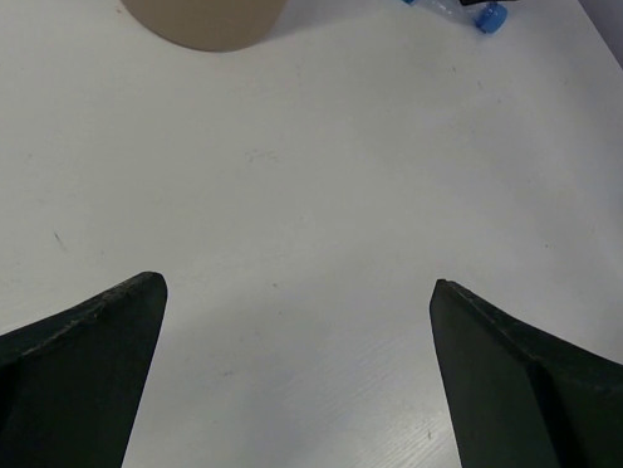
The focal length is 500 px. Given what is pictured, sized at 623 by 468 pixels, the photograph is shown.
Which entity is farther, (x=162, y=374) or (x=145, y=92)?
(x=145, y=92)

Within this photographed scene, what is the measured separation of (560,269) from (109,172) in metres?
0.451

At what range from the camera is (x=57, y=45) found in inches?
15.45

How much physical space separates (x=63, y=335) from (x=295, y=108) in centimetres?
38.8

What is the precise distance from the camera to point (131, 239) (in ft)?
1.210

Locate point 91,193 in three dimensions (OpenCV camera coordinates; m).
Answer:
(-0.165, -0.031, 0.369)

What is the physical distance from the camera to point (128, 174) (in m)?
0.383

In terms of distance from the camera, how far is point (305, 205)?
0.431 m

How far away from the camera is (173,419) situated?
0.344 metres

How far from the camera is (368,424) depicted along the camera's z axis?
1.290 feet

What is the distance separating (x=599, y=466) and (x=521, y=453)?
2.4 cm

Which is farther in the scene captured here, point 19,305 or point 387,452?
point 387,452

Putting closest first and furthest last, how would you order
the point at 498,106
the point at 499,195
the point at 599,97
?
the point at 499,195 < the point at 498,106 < the point at 599,97

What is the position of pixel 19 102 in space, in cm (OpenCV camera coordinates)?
(-21.9, -9.9, 36.9)

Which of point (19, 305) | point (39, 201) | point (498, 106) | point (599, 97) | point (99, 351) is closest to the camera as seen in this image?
point (99, 351)

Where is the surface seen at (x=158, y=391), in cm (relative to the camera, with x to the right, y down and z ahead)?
(-10.7, 11.0, 34.5)

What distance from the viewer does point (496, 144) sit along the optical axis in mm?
540

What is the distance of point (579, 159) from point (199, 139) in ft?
1.475

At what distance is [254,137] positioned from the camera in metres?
0.432

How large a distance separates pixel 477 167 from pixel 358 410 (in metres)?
0.282

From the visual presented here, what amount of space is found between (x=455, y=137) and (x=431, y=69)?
0.083 m

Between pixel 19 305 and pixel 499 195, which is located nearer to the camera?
pixel 19 305

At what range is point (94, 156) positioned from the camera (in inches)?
14.87
